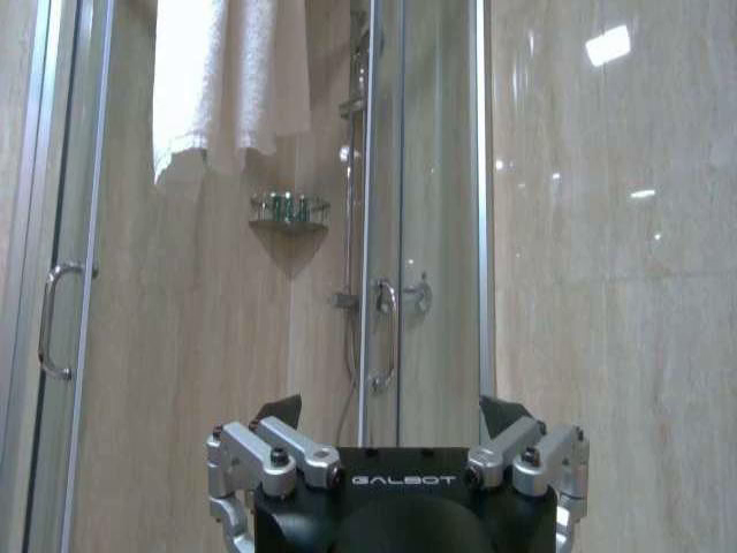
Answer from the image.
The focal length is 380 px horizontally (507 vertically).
Q1. From where this photo was taken, how far away is the point at <218, 196>?
A1. Roughly 129.6cm.

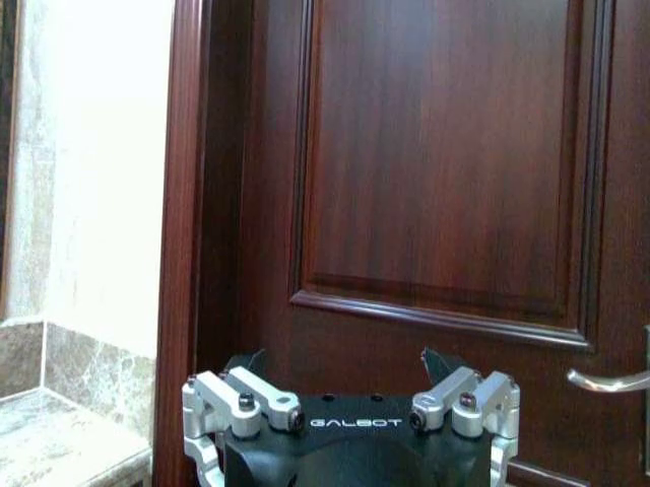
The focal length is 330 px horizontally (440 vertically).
Q2. From where this photo was taken, how far away is the point at <39, 216>?
A2. Roughly 70.3cm.

